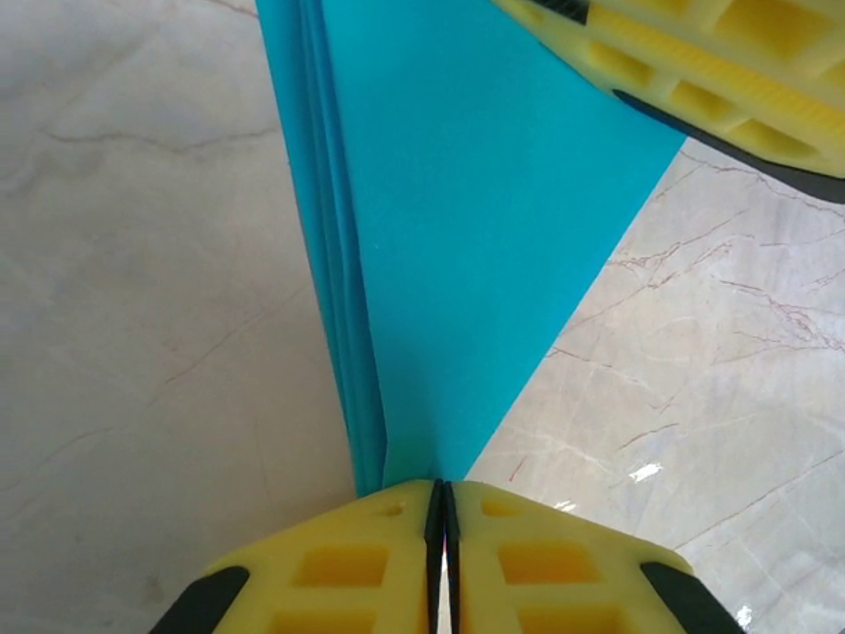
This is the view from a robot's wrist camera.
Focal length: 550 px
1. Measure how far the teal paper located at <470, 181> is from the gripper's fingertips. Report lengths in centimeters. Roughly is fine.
Right now, the teal paper located at <470, 181> is 5 centimeters from the gripper tips.
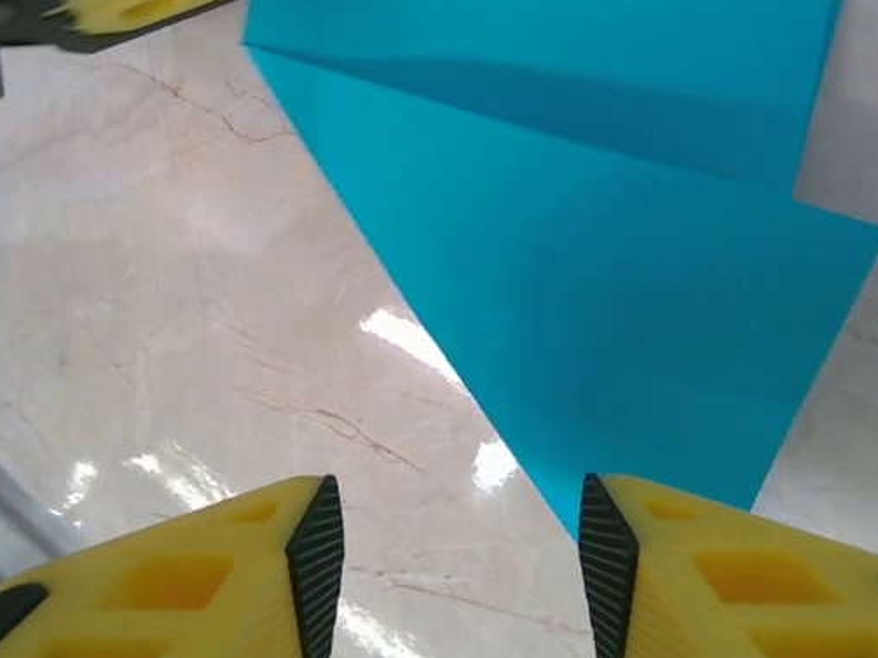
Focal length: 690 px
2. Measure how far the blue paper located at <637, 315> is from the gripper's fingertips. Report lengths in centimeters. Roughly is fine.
Right now, the blue paper located at <637, 315> is 4 centimeters from the gripper tips.
